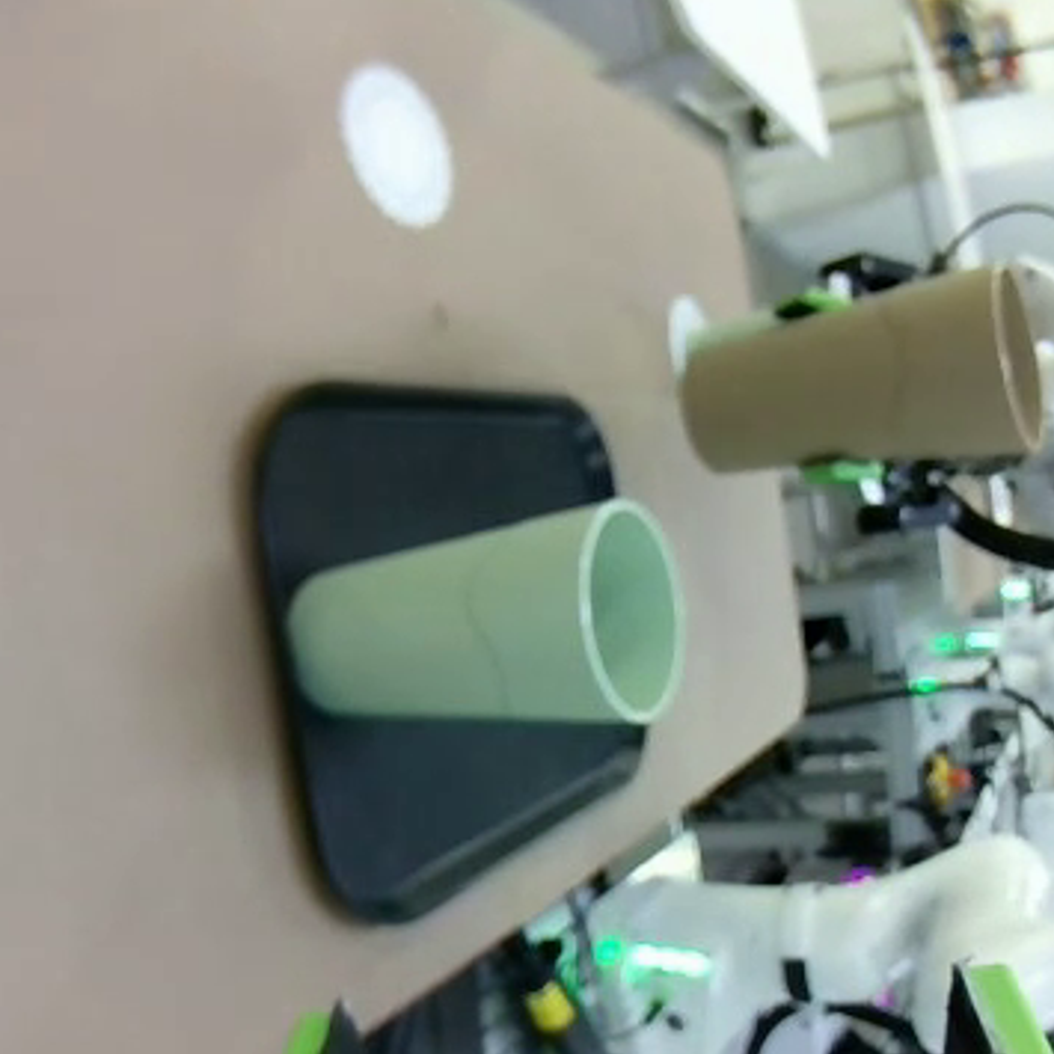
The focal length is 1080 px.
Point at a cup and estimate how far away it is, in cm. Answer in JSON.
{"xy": [544, 619], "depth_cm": 39.0}
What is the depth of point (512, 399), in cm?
63.7
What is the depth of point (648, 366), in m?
0.848
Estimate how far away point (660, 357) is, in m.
0.874
